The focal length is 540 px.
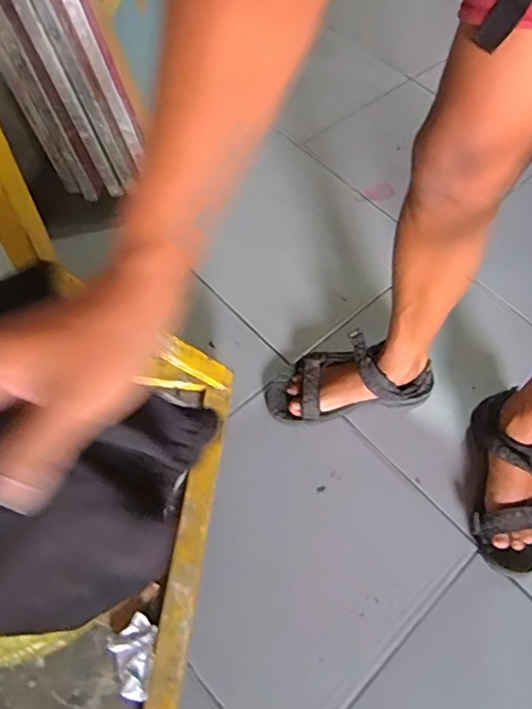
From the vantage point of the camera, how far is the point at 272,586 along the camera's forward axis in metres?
0.783

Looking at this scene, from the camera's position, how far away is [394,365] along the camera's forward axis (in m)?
0.808

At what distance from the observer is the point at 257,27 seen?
0.282m

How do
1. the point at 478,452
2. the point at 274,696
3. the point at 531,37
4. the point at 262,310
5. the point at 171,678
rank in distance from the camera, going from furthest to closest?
the point at 262,310
the point at 478,452
the point at 274,696
the point at 171,678
the point at 531,37

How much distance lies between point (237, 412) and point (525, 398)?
435 mm

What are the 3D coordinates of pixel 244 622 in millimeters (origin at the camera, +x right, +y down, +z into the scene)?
(-29, 367, 756)

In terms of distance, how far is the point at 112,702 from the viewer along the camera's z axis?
62.0cm

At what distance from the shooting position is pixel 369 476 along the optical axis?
2.808 feet

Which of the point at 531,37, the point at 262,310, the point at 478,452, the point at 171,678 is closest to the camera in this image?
the point at 531,37

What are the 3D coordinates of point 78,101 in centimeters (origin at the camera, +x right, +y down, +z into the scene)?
(-29.9, -40.3, 86.2)

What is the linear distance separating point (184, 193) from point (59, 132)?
0.742 m

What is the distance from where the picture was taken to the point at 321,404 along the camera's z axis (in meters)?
0.863

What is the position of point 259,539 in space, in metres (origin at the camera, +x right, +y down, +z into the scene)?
(-0.008, 0.273, 0.810)

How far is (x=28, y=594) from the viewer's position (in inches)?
16.53

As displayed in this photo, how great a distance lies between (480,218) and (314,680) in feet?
1.993

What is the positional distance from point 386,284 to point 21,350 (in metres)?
0.863

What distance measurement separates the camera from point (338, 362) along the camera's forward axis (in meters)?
0.879

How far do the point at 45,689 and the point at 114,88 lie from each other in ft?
2.788

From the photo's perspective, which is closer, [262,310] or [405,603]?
[405,603]

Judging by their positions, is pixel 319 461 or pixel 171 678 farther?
pixel 319 461

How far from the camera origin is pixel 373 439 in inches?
34.50

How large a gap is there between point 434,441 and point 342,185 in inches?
20.67
